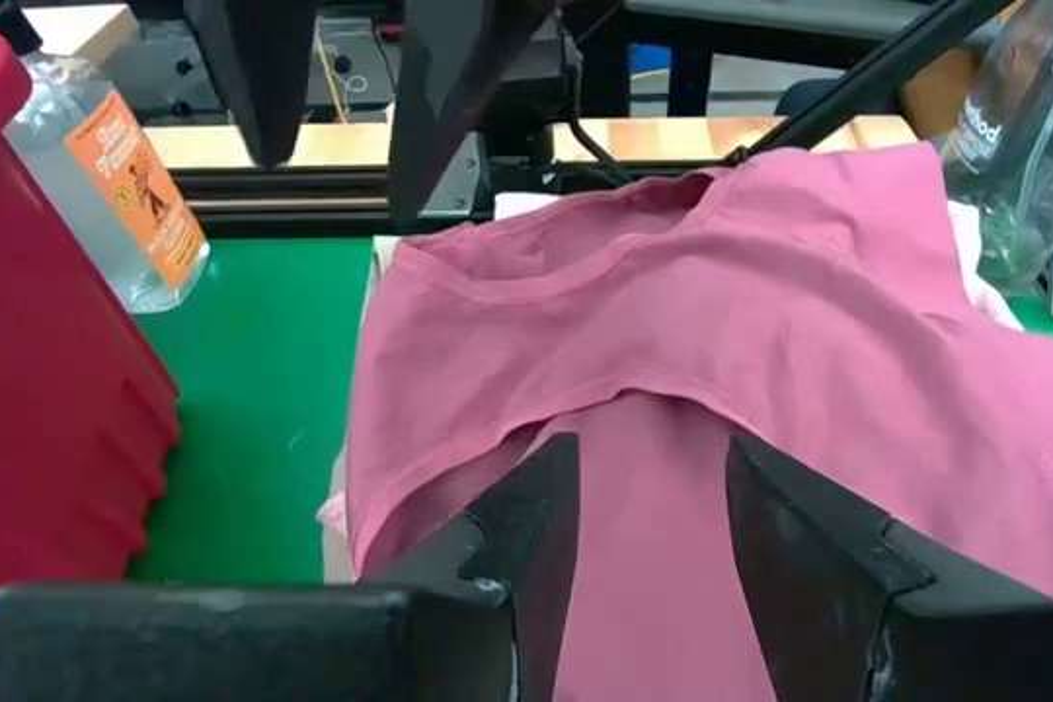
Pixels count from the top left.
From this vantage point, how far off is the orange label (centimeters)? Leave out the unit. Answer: 38.3
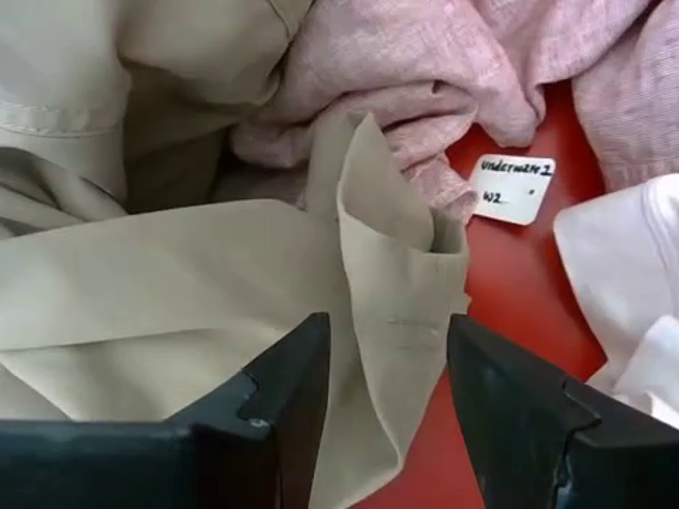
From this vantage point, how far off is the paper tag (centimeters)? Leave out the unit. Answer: 23.2
